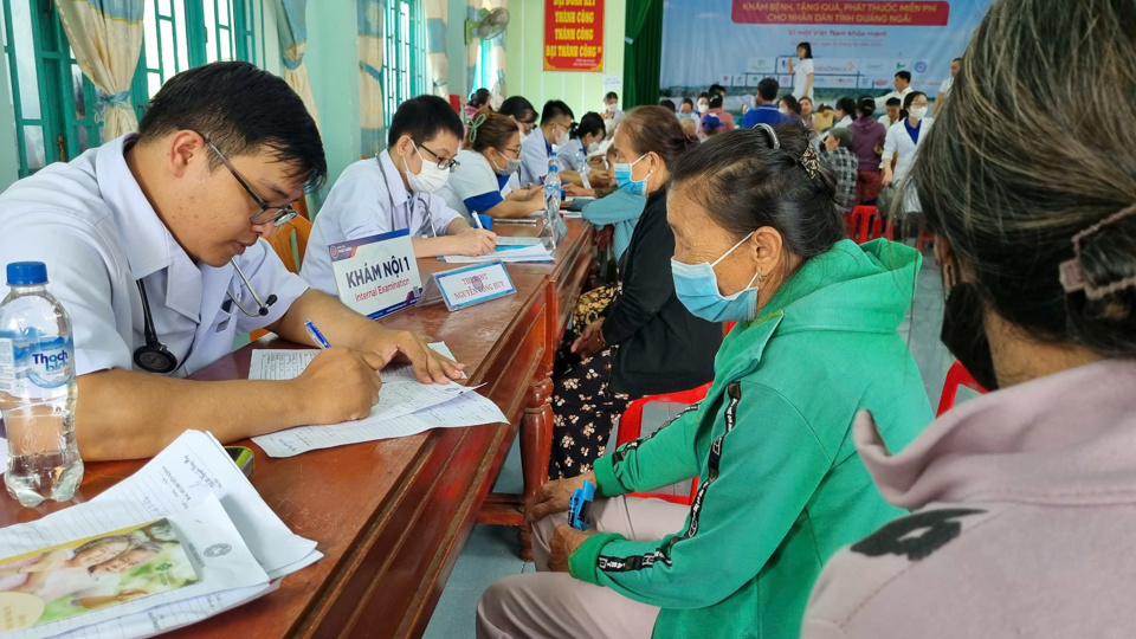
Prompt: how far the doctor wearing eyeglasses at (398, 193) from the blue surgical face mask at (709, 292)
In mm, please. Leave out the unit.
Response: 1029

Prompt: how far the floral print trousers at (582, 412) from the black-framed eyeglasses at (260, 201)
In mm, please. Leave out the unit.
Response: 1036

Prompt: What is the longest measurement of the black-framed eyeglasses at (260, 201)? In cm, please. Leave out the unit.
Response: 15.1

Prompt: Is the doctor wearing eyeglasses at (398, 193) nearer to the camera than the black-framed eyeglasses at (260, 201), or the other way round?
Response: black-framed eyeglasses

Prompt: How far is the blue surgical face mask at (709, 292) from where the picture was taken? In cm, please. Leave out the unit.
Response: 140.9

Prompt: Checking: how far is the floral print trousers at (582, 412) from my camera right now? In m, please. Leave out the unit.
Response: 2.211

